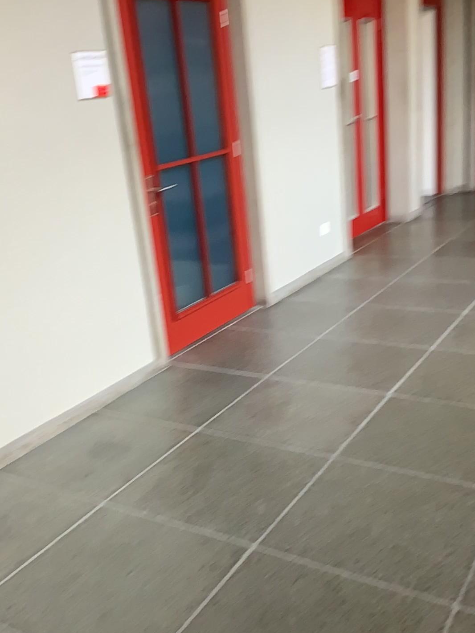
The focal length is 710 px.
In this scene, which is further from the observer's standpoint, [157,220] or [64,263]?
[157,220]

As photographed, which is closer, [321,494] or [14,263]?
[321,494]

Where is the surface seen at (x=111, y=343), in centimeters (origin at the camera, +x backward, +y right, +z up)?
(-383, -68, -15)

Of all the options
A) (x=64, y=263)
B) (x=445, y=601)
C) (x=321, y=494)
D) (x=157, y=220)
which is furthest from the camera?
(x=157, y=220)

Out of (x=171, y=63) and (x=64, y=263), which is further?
(x=171, y=63)

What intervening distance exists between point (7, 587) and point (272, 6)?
13.4 ft

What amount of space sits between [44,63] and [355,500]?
92.1 inches

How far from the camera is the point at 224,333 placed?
180 inches

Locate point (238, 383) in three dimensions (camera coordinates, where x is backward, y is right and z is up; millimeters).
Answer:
(-3841, 5, -364)

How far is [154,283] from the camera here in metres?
4.09

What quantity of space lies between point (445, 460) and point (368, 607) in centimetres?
94

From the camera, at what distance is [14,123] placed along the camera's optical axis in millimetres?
3155

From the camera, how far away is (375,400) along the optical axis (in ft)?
11.5

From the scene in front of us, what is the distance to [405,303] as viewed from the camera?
15.9ft

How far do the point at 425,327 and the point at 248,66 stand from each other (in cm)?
203

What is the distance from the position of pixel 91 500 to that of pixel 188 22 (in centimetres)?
293

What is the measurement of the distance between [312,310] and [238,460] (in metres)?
2.03

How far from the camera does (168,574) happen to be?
233cm

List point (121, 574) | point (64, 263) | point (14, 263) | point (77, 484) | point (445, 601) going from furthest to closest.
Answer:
point (64, 263) > point (14, 263) > point (77, 484) > point (121, 574) > point (445, 601)

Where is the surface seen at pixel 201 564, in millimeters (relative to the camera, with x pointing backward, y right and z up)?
(-2372, -121, -838)

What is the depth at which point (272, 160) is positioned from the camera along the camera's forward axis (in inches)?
198

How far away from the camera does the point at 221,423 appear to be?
3.40m

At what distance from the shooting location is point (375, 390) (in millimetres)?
3601
